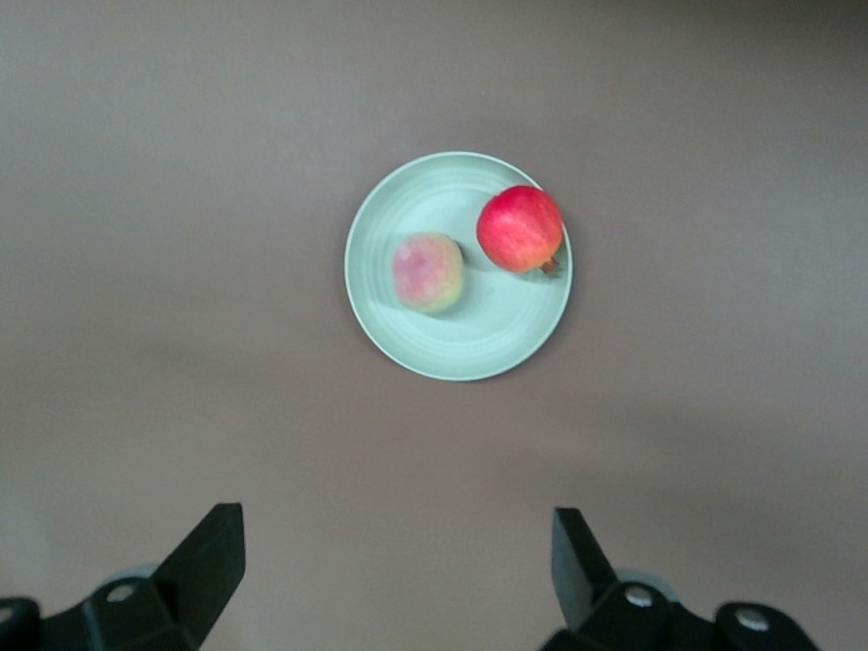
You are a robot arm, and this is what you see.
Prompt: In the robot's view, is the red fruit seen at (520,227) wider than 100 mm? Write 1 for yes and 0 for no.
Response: 0

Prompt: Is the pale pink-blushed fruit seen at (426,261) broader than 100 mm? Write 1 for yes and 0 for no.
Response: 0

